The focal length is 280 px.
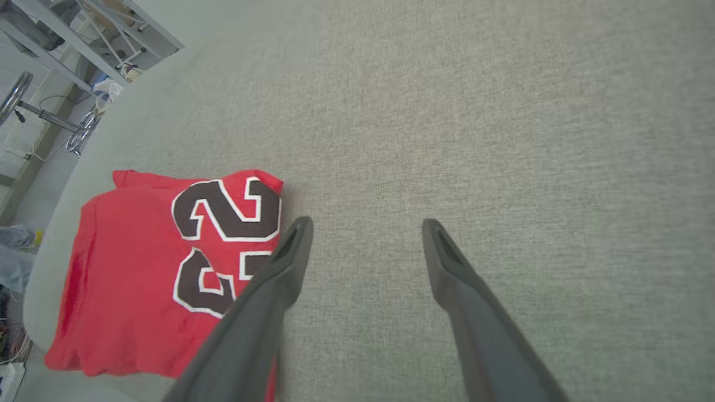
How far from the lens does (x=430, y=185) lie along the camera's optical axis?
0.506 feet

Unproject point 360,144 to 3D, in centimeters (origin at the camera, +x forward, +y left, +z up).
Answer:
(18.4, -0.2, 3.7)

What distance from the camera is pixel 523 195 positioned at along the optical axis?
0.13m

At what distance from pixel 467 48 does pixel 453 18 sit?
0.03 meters

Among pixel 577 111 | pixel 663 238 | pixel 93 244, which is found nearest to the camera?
pixel 663 238

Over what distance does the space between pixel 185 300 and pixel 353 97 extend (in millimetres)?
181

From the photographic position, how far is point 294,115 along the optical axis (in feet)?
0.73

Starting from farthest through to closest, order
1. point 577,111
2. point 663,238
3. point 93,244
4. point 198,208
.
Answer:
1. point 93,244
2. point 198,208
3. point 577,111
4. point 663,238

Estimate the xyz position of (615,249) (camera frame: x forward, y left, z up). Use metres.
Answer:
(0.111, -0.108, -0.021)

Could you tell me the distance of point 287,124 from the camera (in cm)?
22.3

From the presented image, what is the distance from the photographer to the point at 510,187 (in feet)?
0.45

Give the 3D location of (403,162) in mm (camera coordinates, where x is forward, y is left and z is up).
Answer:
(166, -28, 22)

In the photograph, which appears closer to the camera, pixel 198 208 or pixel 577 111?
pixel 577 111

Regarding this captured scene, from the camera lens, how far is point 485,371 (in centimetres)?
5.8

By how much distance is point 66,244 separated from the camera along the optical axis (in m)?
0.36

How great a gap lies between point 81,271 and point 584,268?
14.39 inches

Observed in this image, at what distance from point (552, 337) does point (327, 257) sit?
118mm

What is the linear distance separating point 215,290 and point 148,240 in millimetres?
83

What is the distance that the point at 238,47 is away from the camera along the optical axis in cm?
32.5

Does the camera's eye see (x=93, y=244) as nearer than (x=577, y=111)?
No

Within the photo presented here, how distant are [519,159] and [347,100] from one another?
12.2cm

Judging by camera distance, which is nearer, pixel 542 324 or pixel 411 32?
pixel 542 324

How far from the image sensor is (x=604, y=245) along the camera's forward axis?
0.371 feet
